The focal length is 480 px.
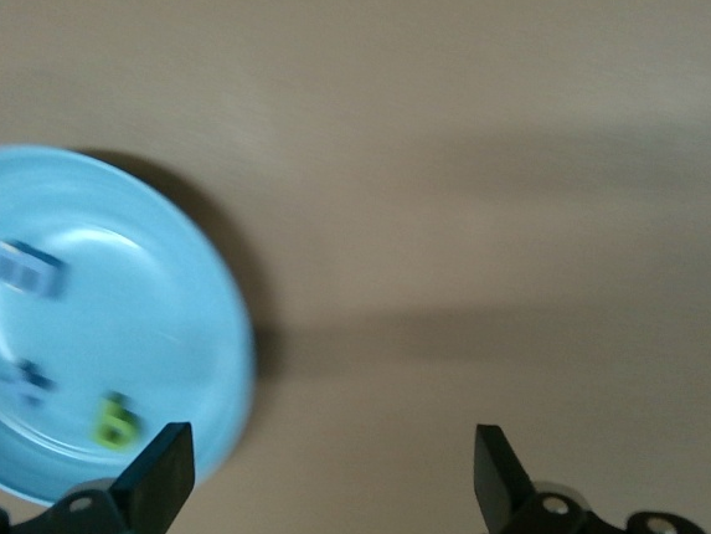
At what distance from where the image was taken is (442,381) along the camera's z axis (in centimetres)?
26.1

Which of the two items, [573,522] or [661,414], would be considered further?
[661,414]

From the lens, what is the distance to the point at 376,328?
25.7 cm

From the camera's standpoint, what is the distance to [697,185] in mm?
227

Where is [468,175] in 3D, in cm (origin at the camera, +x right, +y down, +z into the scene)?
(5.5, -4.5, 23.5)

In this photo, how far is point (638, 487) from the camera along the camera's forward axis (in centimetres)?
26.6

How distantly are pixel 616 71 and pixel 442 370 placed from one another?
16.9 cm

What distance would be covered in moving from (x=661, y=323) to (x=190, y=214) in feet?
0.823

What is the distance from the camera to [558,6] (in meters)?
0.215

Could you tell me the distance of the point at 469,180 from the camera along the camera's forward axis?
0.774ft

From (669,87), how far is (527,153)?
0.069 meters

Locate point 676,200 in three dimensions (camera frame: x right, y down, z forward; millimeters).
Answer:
(156, -32, 229)

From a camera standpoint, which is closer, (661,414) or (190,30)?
(190,30)

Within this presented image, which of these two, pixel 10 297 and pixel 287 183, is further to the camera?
pixel 10 297

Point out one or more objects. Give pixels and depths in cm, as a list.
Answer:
- yellow-green letter (113, 421): 27.3 cm

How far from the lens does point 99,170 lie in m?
0.227

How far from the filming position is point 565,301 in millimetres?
245

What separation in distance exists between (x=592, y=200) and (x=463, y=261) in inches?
2.71
